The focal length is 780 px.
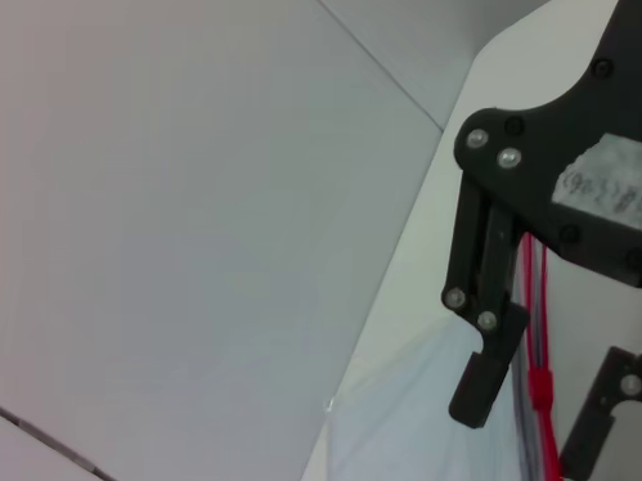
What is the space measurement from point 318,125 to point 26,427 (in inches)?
12.66

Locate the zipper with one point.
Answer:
[542, 386]

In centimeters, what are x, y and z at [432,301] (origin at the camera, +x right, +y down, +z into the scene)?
(7.8, 4.2, 54.0)

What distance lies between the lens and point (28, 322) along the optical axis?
1.385 feet

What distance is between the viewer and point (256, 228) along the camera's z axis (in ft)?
1.808

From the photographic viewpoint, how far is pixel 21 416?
407mm

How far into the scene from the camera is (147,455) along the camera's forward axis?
451mm

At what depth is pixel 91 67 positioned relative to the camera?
0.484m

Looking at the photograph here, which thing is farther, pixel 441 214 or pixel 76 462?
pixel 441 214

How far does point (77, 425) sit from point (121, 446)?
2.9cm

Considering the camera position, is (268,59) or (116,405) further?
(268,59)

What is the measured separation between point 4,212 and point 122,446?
143 mm

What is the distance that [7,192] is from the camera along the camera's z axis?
43.0cm

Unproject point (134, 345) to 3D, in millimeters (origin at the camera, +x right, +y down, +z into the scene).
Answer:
(-109, 61, 461)

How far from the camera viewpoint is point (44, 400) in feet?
1.369

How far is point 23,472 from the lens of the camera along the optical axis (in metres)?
0.402

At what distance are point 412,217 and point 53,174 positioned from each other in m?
0.316
